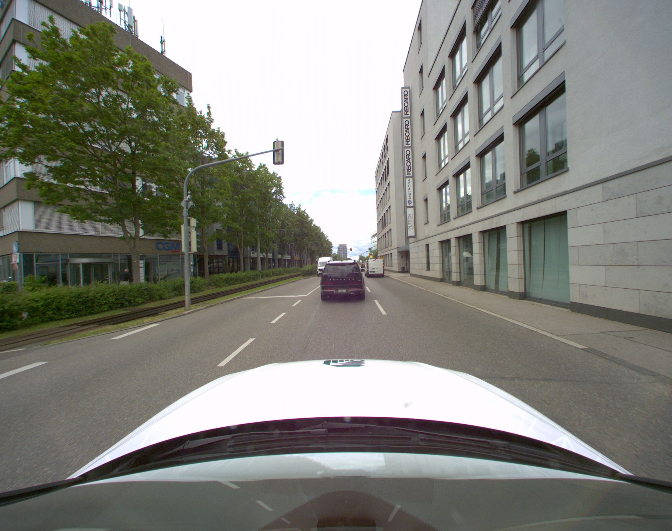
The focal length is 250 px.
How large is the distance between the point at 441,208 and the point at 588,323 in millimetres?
12776

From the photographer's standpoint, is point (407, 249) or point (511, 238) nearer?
point (511, 238)

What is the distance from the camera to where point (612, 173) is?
5.72m

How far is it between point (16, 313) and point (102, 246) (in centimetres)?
1441

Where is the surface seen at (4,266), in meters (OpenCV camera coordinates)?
(-24.63, 0.20, 18.43)

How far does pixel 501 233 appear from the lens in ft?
35.2

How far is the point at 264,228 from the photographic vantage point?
31481 mm

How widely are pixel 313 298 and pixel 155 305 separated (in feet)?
26.5

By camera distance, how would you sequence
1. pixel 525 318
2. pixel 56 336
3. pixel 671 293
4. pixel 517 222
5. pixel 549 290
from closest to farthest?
1. pixel 671 293
2. pixel 525 318
3. pixel 56 336
4. pixel 549 290
5. pixel 517 222

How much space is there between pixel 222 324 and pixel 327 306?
361cm

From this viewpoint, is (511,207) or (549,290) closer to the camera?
(549,290)

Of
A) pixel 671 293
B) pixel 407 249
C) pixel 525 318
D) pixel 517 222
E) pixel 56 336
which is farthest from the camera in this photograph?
pixel 407 249

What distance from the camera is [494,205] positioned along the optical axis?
1040 centimetres

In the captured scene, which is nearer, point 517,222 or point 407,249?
point 517,222

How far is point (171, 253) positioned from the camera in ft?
77.3

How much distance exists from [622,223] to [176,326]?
11208mm

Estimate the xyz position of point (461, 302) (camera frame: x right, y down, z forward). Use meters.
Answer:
(4.35, 1.39, 9.10)

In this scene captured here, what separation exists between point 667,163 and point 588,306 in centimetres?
340

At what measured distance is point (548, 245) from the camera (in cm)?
821

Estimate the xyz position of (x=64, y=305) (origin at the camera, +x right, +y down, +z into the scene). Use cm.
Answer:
(-986, 146, 898)

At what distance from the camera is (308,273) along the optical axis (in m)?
34.7

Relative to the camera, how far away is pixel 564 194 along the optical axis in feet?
22.9

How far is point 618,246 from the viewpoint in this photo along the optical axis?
566 cm
